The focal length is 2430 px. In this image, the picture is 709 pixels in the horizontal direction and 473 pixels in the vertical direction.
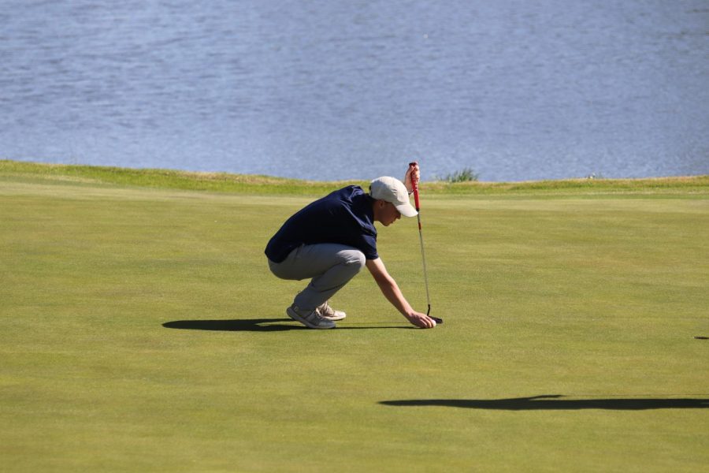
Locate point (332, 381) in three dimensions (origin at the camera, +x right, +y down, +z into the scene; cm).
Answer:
(-12, 78, 1300)

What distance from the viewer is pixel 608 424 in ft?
37.4

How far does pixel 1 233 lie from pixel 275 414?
13.4 metres

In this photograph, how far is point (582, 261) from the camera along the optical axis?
22484 mm

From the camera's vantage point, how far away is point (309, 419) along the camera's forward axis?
11.4m

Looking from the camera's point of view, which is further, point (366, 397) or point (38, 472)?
point (366, 397)

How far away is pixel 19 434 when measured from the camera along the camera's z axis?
10687 millimetres

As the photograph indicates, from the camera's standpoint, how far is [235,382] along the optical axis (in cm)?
1294

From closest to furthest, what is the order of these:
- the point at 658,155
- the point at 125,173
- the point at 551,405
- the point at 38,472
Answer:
1. the point at 38,472
2. the point at 551,405
3. the point at 125,173
4. the point at 658,155

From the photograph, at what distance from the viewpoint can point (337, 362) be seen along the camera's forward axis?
46.4ft

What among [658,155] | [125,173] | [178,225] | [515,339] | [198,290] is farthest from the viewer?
[658,155]

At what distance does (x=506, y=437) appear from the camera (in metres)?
10.8

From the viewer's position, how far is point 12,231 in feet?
81.3

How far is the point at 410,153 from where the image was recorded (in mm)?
76062

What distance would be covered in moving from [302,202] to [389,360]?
21175 millimetres

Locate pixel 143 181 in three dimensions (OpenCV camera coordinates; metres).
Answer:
(-4.00, -1.04, 46.06)

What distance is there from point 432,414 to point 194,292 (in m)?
7.62

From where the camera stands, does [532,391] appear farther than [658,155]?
No

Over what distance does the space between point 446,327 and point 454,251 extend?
7.24 metres

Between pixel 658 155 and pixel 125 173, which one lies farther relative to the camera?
pixel 658 155

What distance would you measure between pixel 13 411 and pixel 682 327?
6228 millimetres

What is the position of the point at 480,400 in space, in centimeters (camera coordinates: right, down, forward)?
(64, 83, 1223)

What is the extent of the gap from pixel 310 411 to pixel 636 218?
17.7 meters
